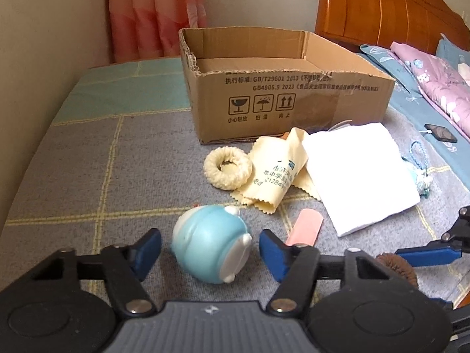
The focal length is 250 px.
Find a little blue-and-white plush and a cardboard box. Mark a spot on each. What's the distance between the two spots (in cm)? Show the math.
Little blue-and-white plush: at (211, 237), depth ≈ 12.6 cm
Cardboard box: at (255, 82), depth ≈ 20.6 cm
Gap across the image ≈ 12.1 cm
Depth gap = 20.6 − 12.6 = 8.0 cm
Distance = √(gap across the image² + depth gap²) = √(12.1² + 8.0²) = 14.5 cm
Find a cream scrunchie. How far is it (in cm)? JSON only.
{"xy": [224, 177], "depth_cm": 19.9}
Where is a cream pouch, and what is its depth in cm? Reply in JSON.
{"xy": [277, 159], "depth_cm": 19.3}
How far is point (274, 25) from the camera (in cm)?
106.5
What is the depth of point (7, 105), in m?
0.20
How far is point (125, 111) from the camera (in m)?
0.30
